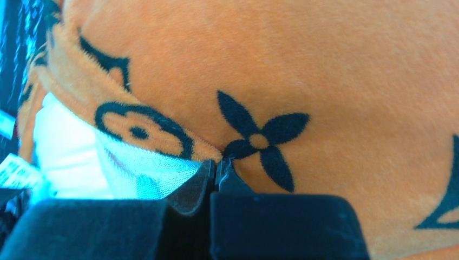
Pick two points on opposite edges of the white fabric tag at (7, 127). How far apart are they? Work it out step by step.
Actual size ≈ 4.9 cm
Endpoints: (7, 114), (7, 138)
Size in pixels = 138 - 114 = 24 px
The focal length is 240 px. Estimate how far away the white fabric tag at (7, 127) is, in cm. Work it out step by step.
Depth = focal length · actual size / size in pixels = 240 · 4.9 / 24 = 49.0 cm
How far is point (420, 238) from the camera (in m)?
0.124
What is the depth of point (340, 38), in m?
0.115
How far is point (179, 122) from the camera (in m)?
0.144
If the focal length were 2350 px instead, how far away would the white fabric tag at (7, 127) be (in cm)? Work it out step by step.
Depth = focal length · actual size / size in pixels = 2350 · 4.9 / 24 = 479.8 cm
